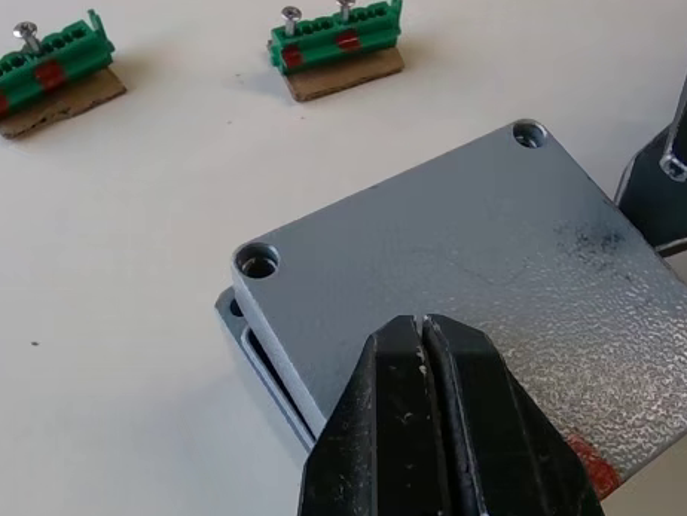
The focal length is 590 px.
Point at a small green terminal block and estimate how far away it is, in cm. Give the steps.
Position in the image: (301, 45)
Endpoints: (267, 43), (399, 26)
Span in pixels = √((399 − 267)² + (43 − 26)²) = 133 px
Actual span ≈ 4.7 cm
Distance from the camera = focal length × actual span / span in pixels = 590 × 4.7 / 133 = 20.8 cm
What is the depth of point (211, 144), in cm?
19.1
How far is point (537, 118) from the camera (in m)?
0.210
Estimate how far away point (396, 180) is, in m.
0.122
